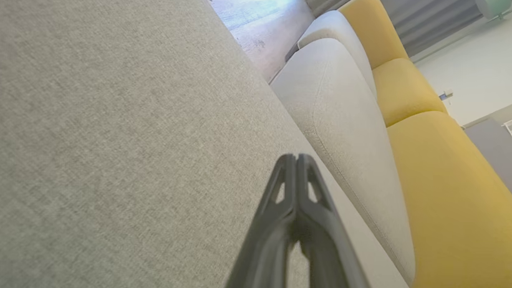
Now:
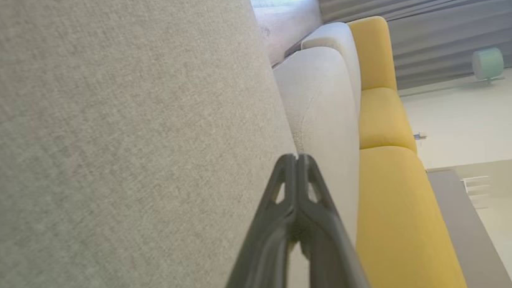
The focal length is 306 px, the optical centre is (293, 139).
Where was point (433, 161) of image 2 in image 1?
[467, 115]
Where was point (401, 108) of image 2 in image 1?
[418, 73]
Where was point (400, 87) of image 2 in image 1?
[411, 53]
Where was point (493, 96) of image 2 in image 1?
[510, 31]
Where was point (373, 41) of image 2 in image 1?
[369, 18]
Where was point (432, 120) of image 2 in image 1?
[453, 75]
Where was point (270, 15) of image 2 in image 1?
[260, 27]
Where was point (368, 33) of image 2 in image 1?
[362, 12]
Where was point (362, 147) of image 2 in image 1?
[389, 124]
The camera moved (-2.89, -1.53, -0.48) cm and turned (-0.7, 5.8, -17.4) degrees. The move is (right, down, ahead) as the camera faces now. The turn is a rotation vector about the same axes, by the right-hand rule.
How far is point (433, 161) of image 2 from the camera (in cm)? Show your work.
Same point in image 1: (467, 115)
Lens distortion: small
Without the rotation = (467, 115) rotated by (0.7, -5.8, 17.4) degrees = (428, 159)
Shift in x = 428 − 433 = -5 px, too small to triangulate
Depth ≈ 202.3 cm
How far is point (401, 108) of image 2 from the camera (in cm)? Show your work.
Same point in image 1: (418, 73)
Lens distortion: small
Without the rotation = (418, 73) rotated by (0.7, -5.8, 17.4) degrees = (398, 106)
Shift in x = 398 − 401 = -3 px, too small to triangulate
Depth ≈ 228.6 cm
